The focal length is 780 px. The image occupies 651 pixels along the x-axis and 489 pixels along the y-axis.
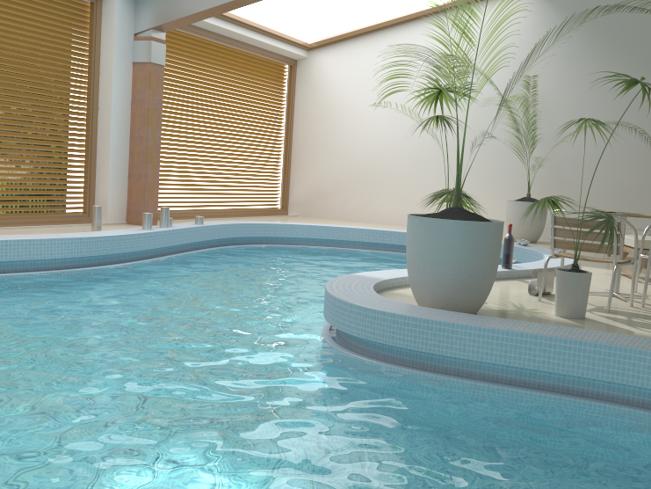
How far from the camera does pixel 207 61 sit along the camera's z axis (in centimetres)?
1289

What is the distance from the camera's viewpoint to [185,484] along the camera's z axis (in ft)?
9.29

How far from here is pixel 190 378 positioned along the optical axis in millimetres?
4221

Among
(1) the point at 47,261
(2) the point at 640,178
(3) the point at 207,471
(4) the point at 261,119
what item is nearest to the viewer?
(3) the point at 207,471

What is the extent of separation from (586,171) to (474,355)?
922cm

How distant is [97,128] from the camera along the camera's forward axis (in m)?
10.5

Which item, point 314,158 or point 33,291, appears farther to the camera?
point 314,158

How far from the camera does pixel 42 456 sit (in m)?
3.01

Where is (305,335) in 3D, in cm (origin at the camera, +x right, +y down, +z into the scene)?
(-14, 64, 550)

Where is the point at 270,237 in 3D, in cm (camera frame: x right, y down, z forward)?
(-84, -10, 1184)

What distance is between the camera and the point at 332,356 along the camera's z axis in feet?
16.1

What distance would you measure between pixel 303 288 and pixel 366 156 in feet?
23.6

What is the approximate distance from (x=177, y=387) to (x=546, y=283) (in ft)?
11.8

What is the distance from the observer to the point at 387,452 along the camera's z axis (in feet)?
10.7

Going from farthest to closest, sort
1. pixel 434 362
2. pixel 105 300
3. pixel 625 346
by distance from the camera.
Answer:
pixel 105 300 > pixel 434 362 > pixel 625 346

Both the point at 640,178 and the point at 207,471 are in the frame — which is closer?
the point at 207,471

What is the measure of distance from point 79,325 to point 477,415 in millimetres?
2876

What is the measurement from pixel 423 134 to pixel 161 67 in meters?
5.24

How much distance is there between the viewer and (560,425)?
12.4 feet

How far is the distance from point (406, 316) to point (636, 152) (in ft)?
30.2

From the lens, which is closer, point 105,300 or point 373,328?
point 373,328

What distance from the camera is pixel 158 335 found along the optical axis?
522 cm

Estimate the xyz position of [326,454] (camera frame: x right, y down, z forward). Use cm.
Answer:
(0, 86, 321)
